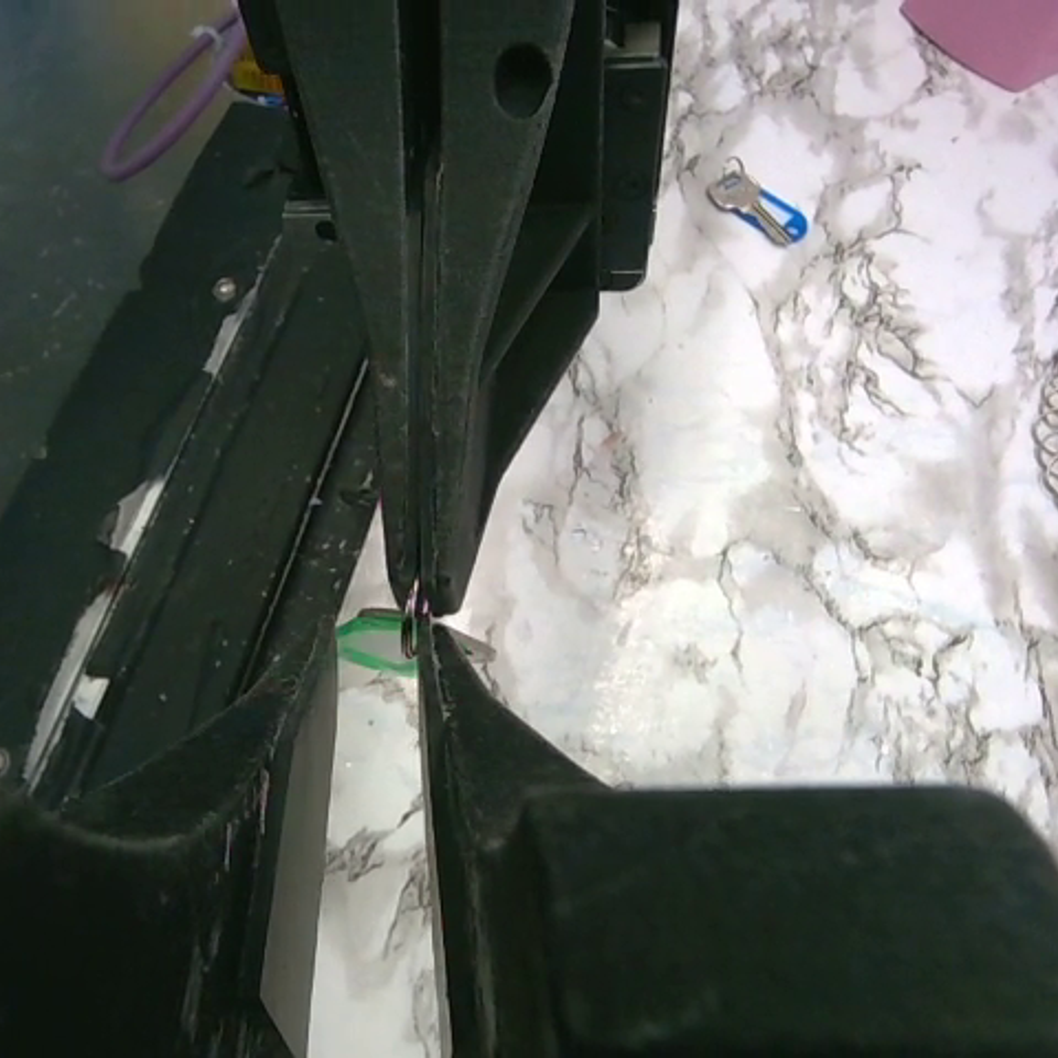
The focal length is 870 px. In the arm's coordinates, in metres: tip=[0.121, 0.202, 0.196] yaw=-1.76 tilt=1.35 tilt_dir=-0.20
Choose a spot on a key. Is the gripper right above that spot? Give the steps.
Key: pixel (737, 192)
Going straight down, the gripper lands at: (391, 825)
Gap right in the image ≈ 0.184 m
Gap up in the image ≈ 0.316 m
Image right, in the arm's axes = (cos(yaw), sin(yaw)) = (cos(-1.76), sin(-1.76)) = (-0.188, -0.982)
Image up, in the arm's axes = (-sin(yaw), cos(yaw)) = (0.982, -0.188)
Move = gap right × image right + gap up × image up = 0.184 × (-0.188, -0.982) + 0.316 × (0.982, -0.188) = (0.276, -0.240) m
Target = tip + move = (0.121, 0.202) + (0.276, -0.240) = (0.397, -0.038) m
Length of the move = √(0.276² + (-0.240)²) = 0.366 m
Lined up (within 0.02 m)? 0.366 ≥ 0.02, so no
